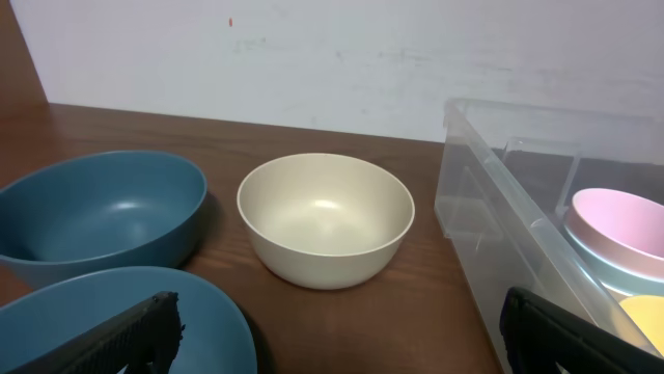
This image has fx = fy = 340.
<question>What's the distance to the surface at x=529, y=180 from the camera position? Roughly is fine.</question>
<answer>42 cm.</answer>
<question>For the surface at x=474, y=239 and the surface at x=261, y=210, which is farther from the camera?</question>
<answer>The surface at x=261, y=210.</answer>
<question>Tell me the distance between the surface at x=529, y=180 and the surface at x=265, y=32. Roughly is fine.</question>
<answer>45 cm.</answer>
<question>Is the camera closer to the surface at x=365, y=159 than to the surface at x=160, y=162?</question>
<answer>No.</answer>
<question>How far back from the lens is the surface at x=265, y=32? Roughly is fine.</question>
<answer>54 cm.</answer>
